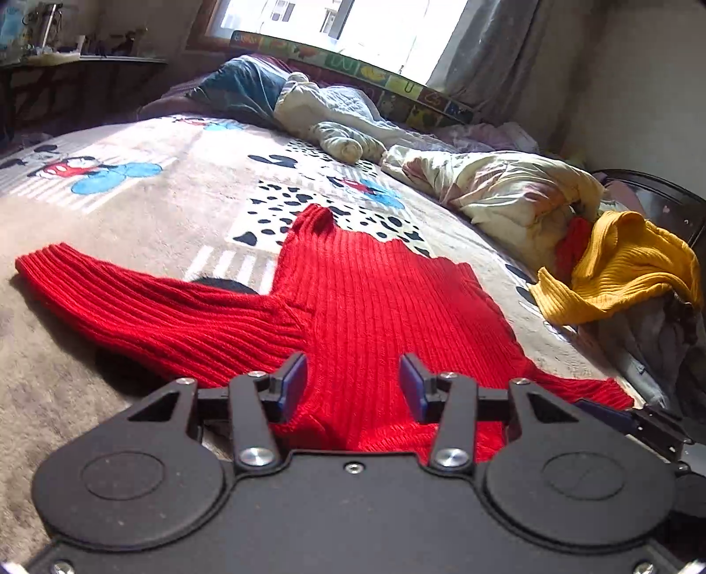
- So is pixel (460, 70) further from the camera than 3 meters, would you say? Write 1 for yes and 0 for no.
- 0
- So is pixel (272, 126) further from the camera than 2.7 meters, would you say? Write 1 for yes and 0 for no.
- 0
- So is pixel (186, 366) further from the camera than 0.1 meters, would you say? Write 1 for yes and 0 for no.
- 1
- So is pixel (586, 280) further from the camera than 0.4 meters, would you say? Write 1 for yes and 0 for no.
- 1
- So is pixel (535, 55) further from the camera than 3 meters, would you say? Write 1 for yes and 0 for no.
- 0
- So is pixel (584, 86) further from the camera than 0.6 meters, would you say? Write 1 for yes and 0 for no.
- 1
